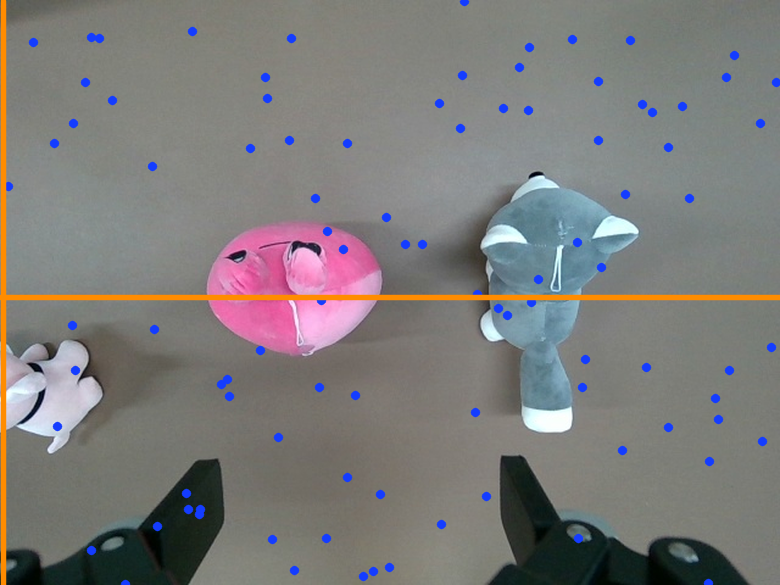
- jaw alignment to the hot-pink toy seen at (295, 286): left: 74 millimeters and up: 36 millimeters
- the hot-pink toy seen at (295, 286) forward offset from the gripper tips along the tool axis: 264 millimeters
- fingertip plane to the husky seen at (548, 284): 289 millimeters
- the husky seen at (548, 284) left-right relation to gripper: right
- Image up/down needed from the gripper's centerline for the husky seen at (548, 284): up
